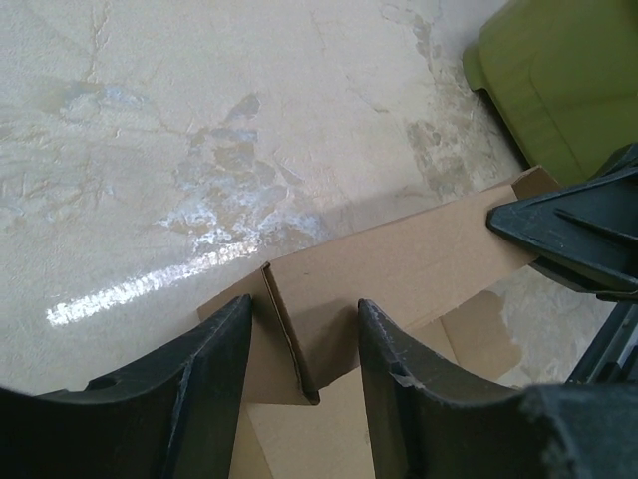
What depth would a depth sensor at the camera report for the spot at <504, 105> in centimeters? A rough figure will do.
42 cm
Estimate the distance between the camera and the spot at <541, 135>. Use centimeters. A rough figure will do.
41 cm
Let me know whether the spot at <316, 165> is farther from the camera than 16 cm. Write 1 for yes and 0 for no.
1
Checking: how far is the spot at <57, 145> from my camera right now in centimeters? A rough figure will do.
19 cm
